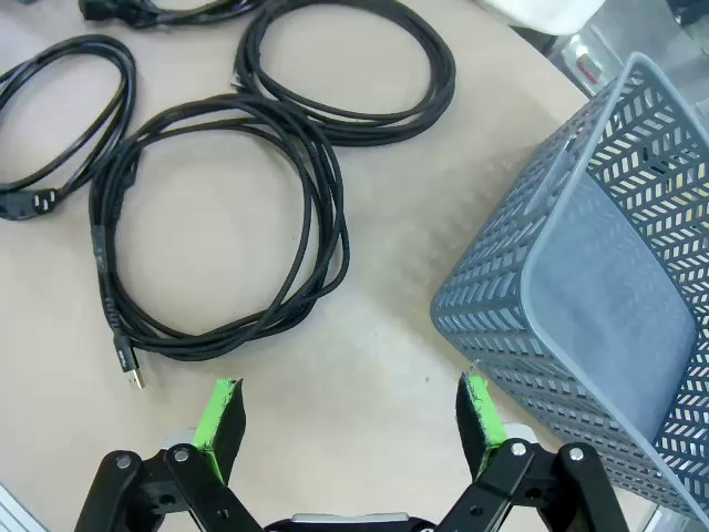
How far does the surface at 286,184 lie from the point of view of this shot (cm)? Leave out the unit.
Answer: 26.1
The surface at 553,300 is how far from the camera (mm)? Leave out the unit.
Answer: 285
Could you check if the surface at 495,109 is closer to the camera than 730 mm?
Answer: Yes
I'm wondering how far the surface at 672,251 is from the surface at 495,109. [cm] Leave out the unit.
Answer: 21.6
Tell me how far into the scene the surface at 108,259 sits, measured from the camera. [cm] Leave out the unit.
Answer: 21.6
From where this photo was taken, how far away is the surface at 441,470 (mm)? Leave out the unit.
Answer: 255
